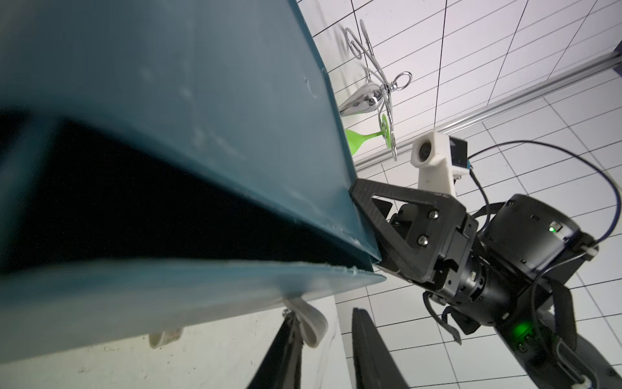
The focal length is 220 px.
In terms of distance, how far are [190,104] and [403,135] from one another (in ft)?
2.56

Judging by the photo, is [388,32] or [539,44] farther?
[539,44]

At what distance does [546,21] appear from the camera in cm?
47.7

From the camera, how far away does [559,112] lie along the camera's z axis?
2.069ft

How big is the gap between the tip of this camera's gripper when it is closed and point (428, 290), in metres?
0.11

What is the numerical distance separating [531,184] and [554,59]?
0.31m

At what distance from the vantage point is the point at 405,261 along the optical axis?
0.519ft

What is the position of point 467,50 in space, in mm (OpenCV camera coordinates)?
(338, -311, 499)

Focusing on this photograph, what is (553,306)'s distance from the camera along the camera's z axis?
18.4 centimetres

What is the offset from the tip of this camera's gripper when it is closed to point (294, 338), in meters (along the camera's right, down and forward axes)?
(-0.009, -0.004, -0.021)

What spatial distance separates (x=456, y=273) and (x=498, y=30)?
1.883ft

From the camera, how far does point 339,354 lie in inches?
23.21

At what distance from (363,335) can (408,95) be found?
62.8 cm

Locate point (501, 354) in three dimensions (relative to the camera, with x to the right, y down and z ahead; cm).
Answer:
(44.1, 36.5, 53.0)

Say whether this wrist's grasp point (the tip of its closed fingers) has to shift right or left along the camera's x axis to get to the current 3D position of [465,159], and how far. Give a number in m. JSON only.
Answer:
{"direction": "right", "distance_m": 0.132}

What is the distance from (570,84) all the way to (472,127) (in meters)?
0.26

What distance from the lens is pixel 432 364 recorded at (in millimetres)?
576

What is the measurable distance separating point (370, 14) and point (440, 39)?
0.18 m

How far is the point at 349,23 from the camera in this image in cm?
39.6

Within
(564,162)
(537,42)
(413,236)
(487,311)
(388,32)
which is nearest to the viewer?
(413,236)

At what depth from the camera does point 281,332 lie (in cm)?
7.4

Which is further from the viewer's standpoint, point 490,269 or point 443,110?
point 443,110

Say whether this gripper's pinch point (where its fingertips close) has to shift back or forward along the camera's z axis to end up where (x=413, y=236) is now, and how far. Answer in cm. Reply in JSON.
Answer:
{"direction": "forward", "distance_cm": 7.1}

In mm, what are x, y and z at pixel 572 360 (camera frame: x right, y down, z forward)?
(196, 120, 168)

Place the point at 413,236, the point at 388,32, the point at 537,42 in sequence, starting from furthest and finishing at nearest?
the point at 537,42 → the point at 388,32 → the point at 413,236

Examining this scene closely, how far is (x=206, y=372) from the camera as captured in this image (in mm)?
243
